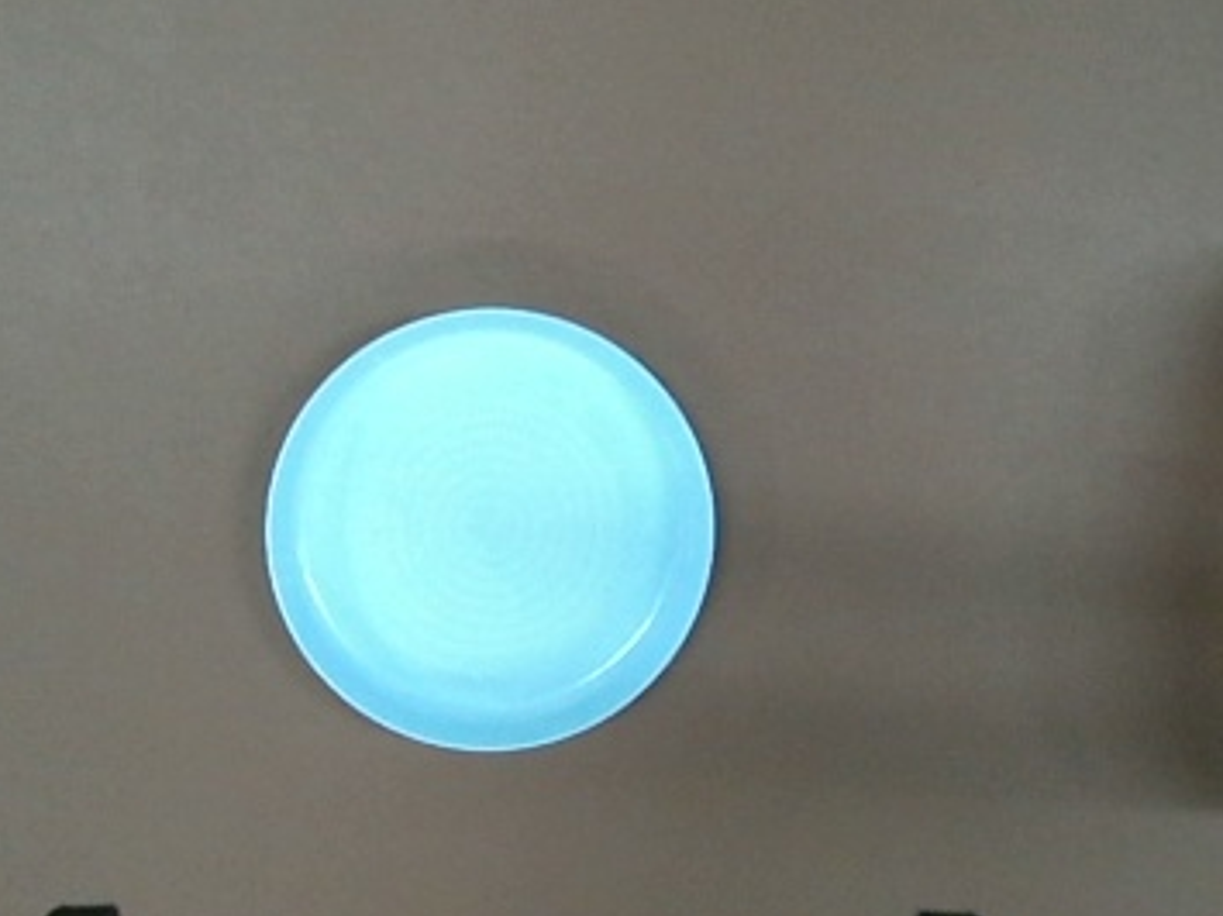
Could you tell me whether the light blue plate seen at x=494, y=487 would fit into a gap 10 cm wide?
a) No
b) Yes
a) No

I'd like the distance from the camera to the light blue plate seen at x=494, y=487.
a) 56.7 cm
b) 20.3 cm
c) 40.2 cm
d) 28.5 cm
a) 56.7 cm

